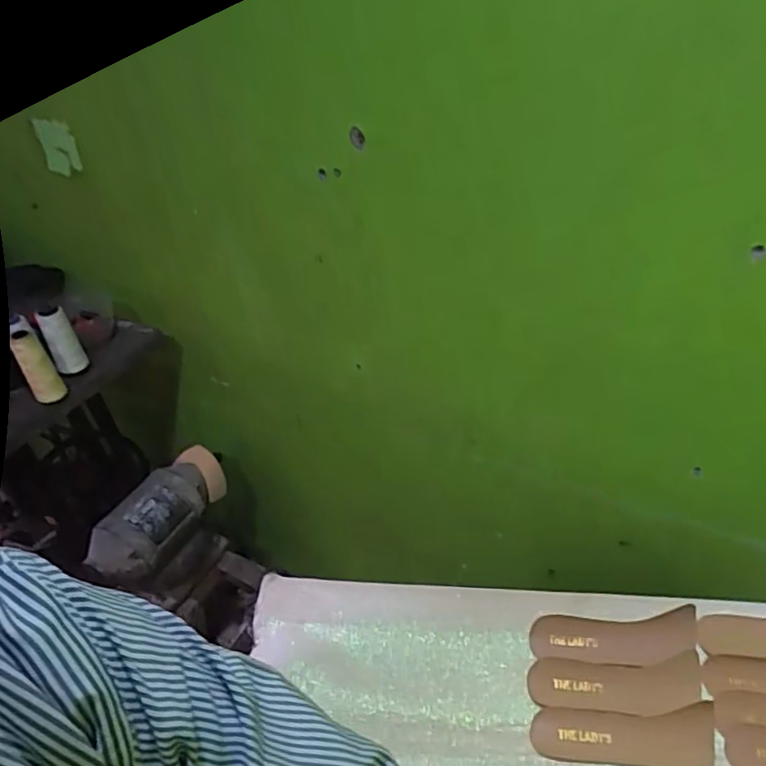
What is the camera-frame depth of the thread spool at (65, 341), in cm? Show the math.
Opposite edges: (48, 310), (78, 374)
True size parallel to the image plane: about 11.3 cm
Size in the image = sqrt((78 - 48)^2 + (374 - 310)^2) = 71 px
Focal length: about 640 px
Depth = focal length * true size / size in the image = 640 * 11.3 / 71 = 101.9 cm
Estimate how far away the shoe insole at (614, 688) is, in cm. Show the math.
Opposite edges: (527, 690), (701, 683)
True size parallel to the image plane: about 15.9 cm
Size in the image = sqrt((701 - 527)^2 + (690 - 683)^2) = 174 px
Depth = focal length * true size / size in the image = 640 * 15.9 / 174 = 58.5 cm
